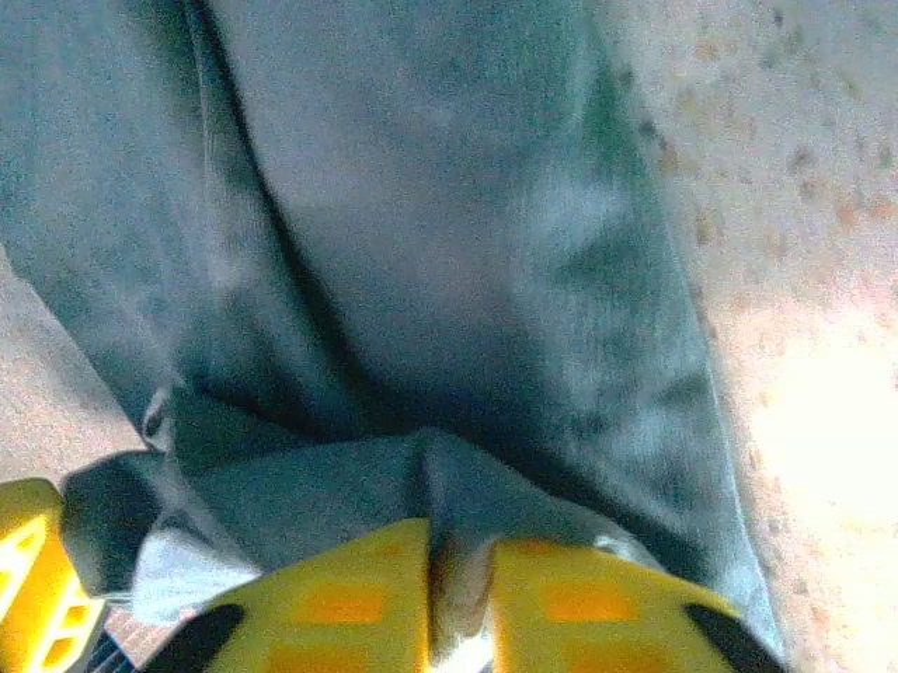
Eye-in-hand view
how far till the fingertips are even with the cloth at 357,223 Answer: 4.3 cm.
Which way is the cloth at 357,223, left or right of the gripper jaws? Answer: Left.
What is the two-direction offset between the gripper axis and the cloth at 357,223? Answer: Left by 2.1 cm, up by 4.4 cm.
